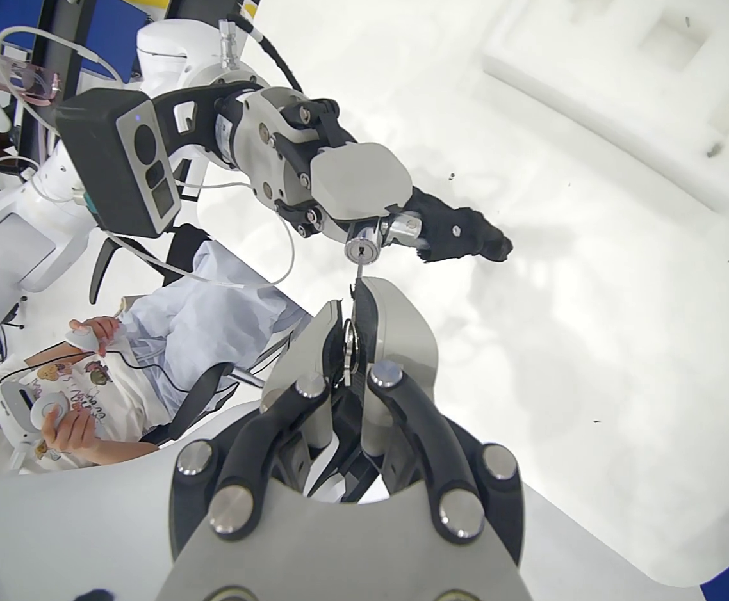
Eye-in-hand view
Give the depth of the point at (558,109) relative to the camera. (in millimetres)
334 millimetres
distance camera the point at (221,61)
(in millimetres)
215 millimetres
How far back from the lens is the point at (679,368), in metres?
0.315 metres
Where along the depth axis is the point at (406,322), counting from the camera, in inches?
4.0 inches
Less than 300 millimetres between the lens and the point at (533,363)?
No
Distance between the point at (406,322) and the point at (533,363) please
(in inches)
13.9 inches
